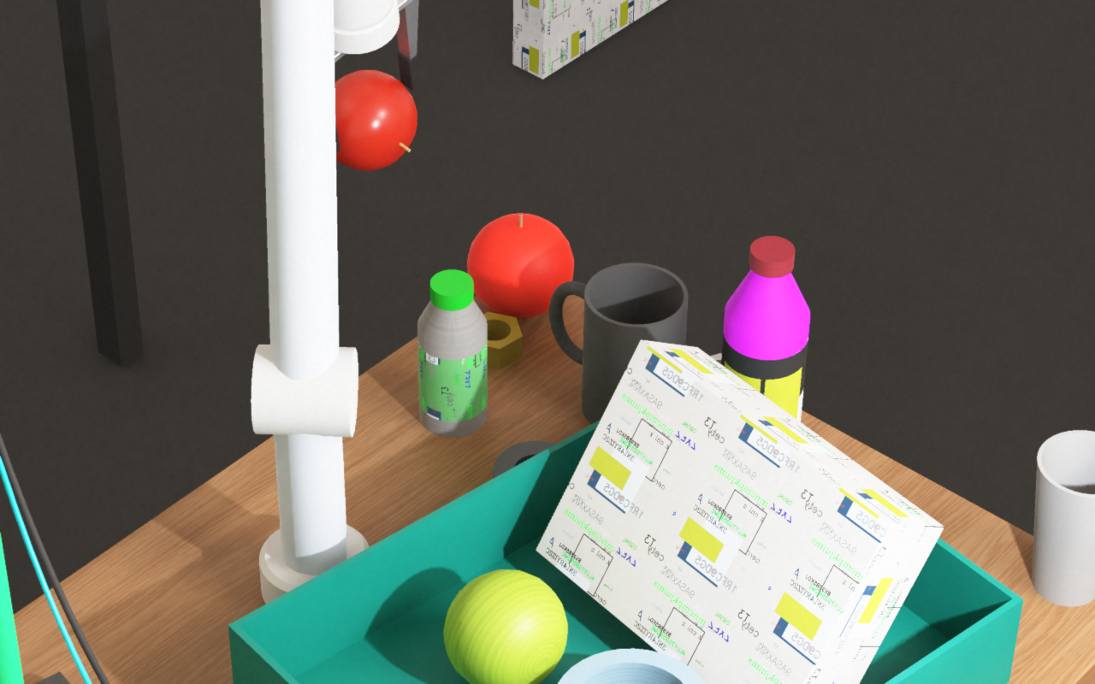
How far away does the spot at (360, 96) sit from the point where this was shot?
2.09 m
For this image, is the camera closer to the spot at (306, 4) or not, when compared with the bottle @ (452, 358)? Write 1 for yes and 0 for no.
1
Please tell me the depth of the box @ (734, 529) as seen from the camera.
1.71 m
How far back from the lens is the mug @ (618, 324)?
1.89 m
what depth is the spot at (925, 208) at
3.53 m
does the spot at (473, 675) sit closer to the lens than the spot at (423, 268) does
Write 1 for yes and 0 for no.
1
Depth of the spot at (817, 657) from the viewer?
1.66 m
